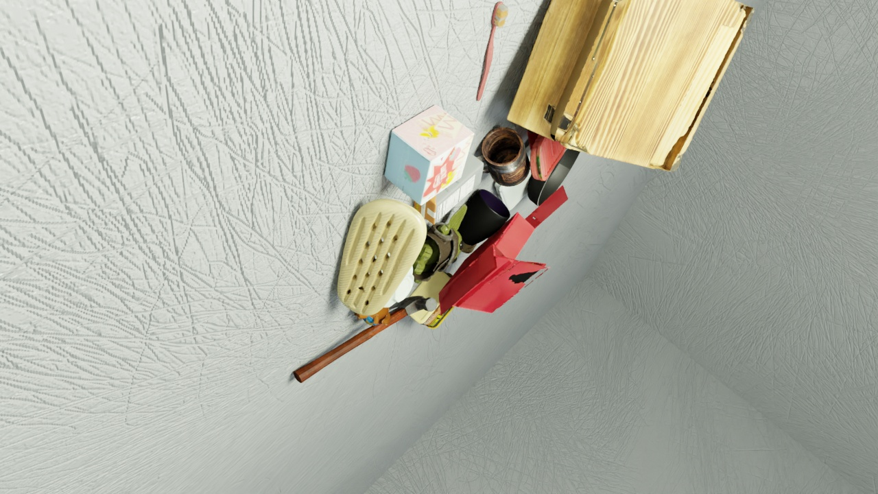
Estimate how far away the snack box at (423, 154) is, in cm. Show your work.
Opposite edges: (455, 118), (398, 188)
Actual span ≈ 13.0 cm
Apparent span = √((455 − 398)² + (188 − 118)²) = 90 px
Focal length ≈ 630 px
Distance from the camera = focal length × actual span / apparent span = 630 × 13.0 / 90 = 91.0 cm
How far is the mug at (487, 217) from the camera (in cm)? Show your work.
Opposite edges: (462, 242), (502, 201)
Actual span ≈ 12.0 cm
Apparent span = √((502 − 462)² + (242 − 201)²) = 57 px
Distance from the camera = focal length × actual span / apparent span = 630 × 12.0 / 57 = 132.6 cm
